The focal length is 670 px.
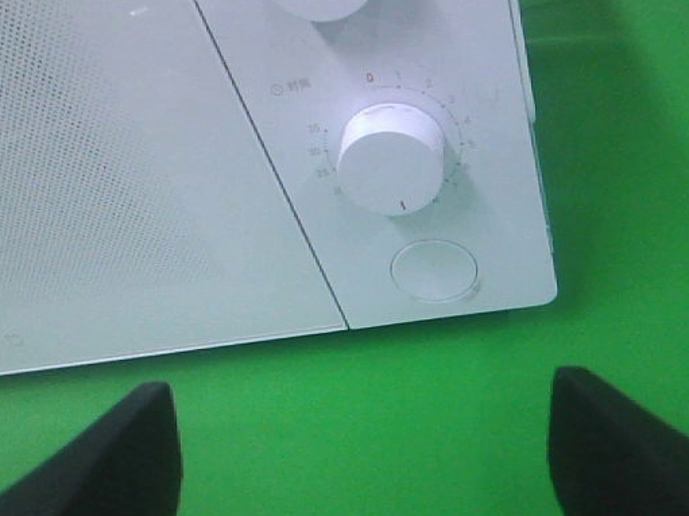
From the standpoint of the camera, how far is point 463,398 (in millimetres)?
282

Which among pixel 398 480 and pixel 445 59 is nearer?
pixel 445 59

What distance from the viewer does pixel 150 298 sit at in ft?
1.016

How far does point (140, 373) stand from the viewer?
355 mm

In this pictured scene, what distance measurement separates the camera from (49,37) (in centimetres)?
22.8

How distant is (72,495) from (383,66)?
0.559 ft

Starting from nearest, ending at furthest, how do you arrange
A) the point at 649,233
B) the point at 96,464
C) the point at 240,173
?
1. the point at 96,464
2. the point at 240,173
3. the point at 649,233

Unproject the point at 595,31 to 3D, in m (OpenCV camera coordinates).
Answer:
(0.175, -0.159, 0.471)

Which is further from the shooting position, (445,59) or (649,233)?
(649,233)

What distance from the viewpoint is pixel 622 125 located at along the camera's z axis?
1.237ft

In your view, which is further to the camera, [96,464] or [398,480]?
[398,480]

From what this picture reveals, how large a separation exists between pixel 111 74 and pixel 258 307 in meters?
0.120

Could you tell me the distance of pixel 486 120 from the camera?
0.228m

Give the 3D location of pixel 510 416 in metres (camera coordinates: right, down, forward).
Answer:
(0.065, 0.063, 0.267)

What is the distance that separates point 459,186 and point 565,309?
0.086 metres

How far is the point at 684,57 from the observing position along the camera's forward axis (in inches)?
16.27

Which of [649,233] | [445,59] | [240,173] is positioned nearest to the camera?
[445,59]

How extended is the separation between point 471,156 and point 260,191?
0.265 feet

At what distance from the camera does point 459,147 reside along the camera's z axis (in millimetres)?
236

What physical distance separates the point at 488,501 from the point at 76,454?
19.0 centimetres

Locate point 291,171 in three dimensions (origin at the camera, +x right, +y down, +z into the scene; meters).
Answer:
(-0.020, -0.032, 0.251)

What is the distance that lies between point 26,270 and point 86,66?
4.52 inches

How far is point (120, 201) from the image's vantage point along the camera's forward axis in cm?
27.3
